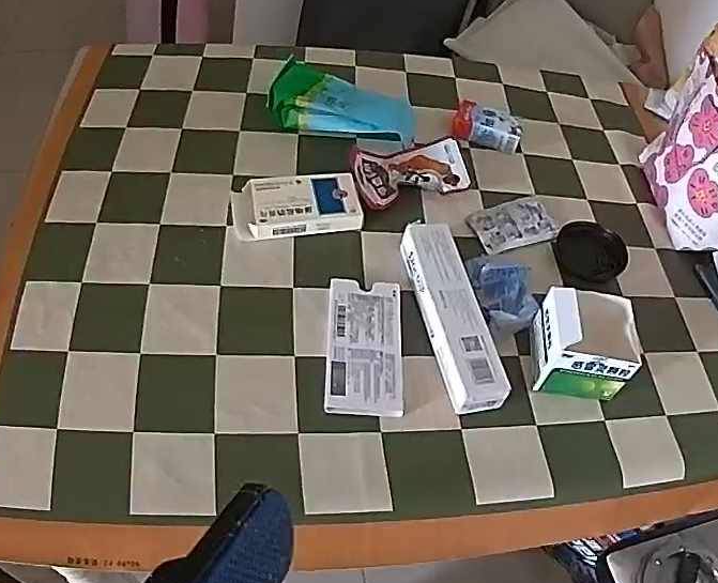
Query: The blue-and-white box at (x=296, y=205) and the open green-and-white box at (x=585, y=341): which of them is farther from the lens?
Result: the blue-and-white box
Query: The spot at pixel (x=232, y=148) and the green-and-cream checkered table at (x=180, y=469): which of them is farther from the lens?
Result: the spot at pixel (x=232, y=148)
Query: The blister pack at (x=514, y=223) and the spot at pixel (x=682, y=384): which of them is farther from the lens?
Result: the blister pack at (x=514, y=223)
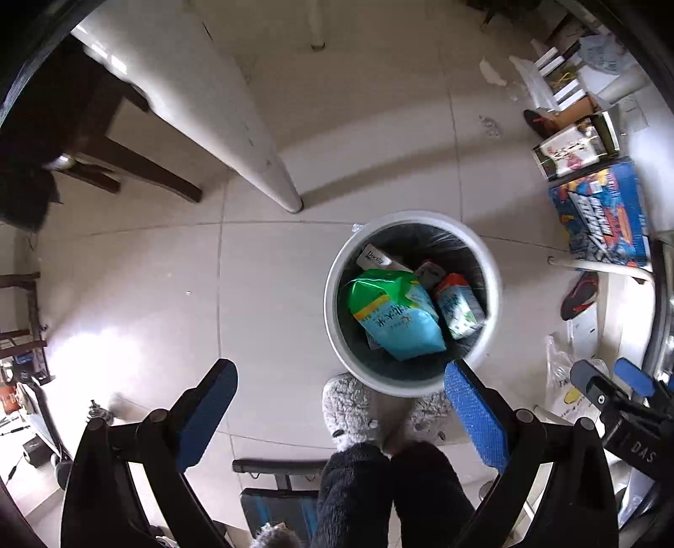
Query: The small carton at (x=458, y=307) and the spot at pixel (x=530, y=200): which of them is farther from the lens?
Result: the spot at pixel (x=530, y=200)
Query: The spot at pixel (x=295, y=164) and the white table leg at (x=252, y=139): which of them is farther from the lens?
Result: the spot at pixel (x=295, y=164)
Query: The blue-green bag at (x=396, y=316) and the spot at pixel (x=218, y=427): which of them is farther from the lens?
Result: the spot at pixel (x=218, y=427)
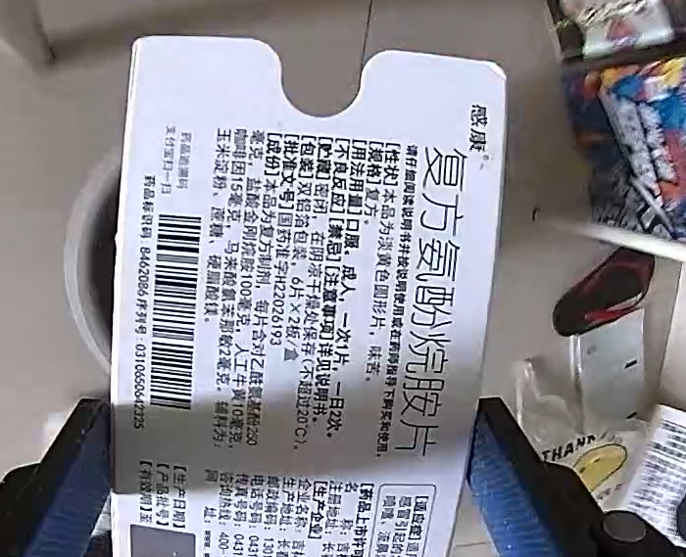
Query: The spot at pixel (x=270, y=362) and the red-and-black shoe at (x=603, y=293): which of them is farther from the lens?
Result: the red-and-black shoe at (x=603, y=293)
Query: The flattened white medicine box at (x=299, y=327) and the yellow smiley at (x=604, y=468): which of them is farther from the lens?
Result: the yellow smiley
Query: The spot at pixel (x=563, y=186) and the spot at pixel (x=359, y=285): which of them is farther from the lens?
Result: the spot at pixel (x=563, y=186)
